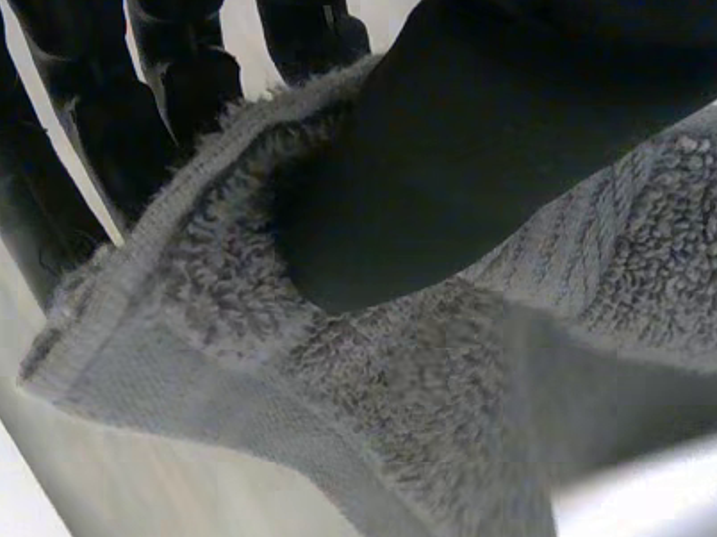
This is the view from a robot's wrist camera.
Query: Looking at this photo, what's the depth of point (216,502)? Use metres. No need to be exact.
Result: ~0.58 m
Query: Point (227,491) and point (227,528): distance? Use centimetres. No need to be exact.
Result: ~3 cm
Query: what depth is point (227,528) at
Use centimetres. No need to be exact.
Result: ~58 cm
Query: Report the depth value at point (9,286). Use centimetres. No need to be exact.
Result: ~60 cm
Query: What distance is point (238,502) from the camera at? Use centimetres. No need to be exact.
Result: ~58 cm
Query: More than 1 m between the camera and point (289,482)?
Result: no
